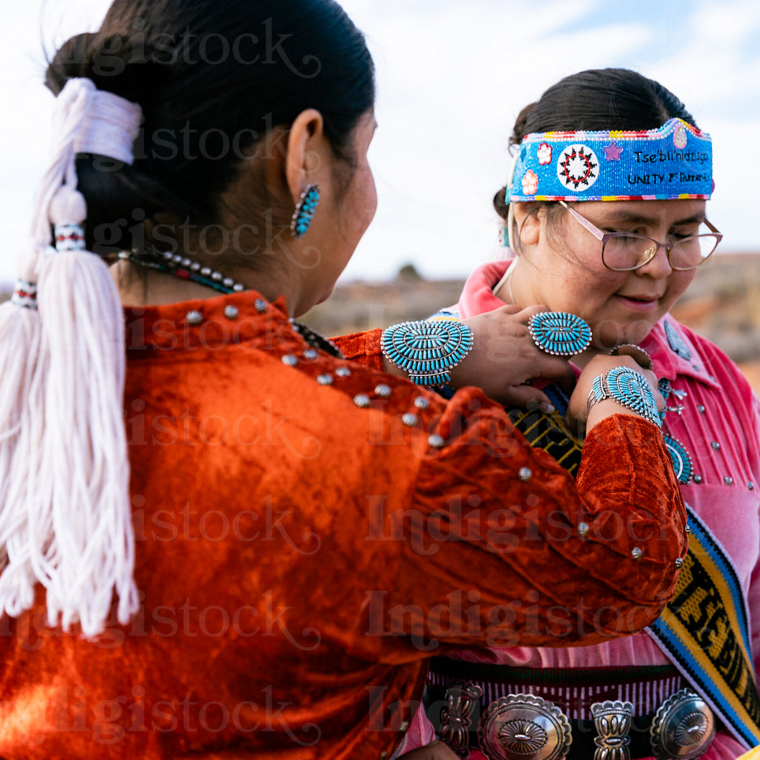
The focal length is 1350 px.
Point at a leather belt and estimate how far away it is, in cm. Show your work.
Position in the image: (552, 724)
Edge pixels: (426, 705), (715, 727)
Apparent span = sqrt((715 - 426)^2 + (727 - 705)^2) = 290 px
Actual span ≈ 24.3 cm
Depth = focal length * actual span / apparent span = 1350 * 24.3 / 290 = 113.1 cm
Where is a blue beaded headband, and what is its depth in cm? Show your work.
Position in the image: (613, 165)
Edge pixels: (512, 170), (710, 161)
Apparent span = sqrt((710 - 512)^2 + (170 - 161)^2) = 198 px
Actual span ≈ 17.7 cm
Depth = focal length * actual span / apparent span = 1350 * 17.7 / 198 = 120.7 cm
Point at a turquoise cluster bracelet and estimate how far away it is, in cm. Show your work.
Position in the image: (426, 349)
Edge pixels: (381, 349), (473, 347)
Apparent span = sqrt((473 - 381)^2 + (349 - 347)^2) = 92 px
Actual span ≈ 7.4 cm
Depth = focal length * actual span / apparent span = 1350 * 7.4 / 92 = 108.6 cm
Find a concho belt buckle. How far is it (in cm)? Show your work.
Position in the image: (525, 734)
Edge pixels: (481, 726), (571, 745)
Apparent span = sqrt((571 - 481)^2 + (745 - 726)^2) = 92 px
Actual span ≈ 7.6 cm
Depth = focal length * actual span / apparent span = 1350 * 7.6 / 92 = 111.5 cm
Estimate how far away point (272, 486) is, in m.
0.839
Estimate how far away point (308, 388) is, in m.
0.856
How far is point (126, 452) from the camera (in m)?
0.834
